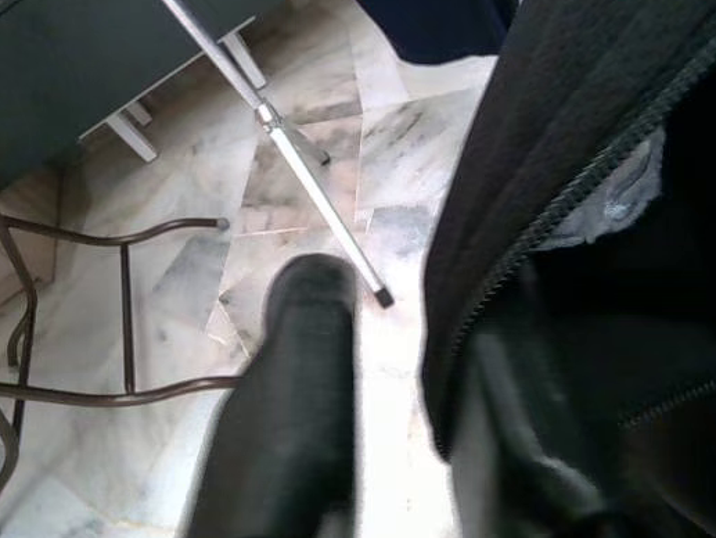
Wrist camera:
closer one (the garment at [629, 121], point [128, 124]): The garment at [629, 121]
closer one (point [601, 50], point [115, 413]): Point [601, 50]
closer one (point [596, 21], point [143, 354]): Point [596, 21]
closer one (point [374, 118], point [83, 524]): Point [83, 524]
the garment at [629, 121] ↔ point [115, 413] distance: 45.7 inches
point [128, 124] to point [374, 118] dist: 27.6 inches
